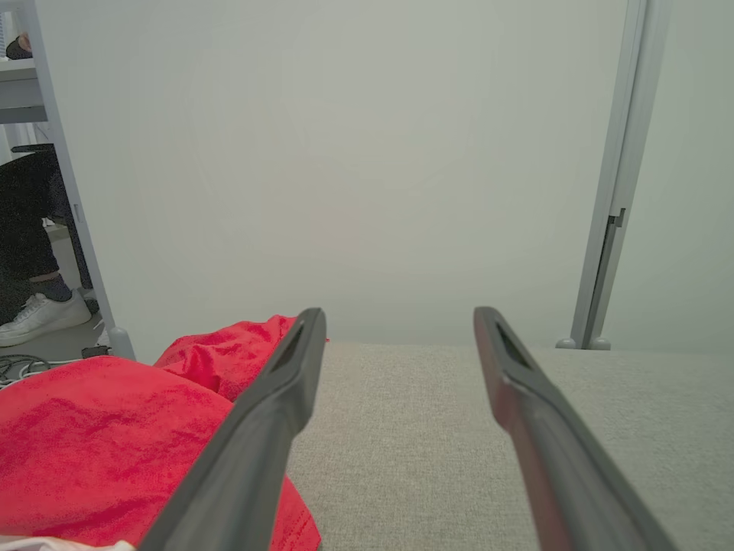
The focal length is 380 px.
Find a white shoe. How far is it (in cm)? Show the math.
Pixel: (46, 316)
Endpoints: (29, 298), (41, 335)
Size in pixels = √((41 − 29)² + (335 − 298)²) = 39 px
Physical size ≈ 12.6 cm
Depth = focal length × physical size ÷ size in pixels = 380 × 12.6 ÷ 39 = 122.8 cm
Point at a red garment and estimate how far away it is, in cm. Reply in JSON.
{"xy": [60, 461], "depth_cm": 23.2}
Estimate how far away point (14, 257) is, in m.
1.094
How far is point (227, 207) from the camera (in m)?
0.664
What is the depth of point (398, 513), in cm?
24.1
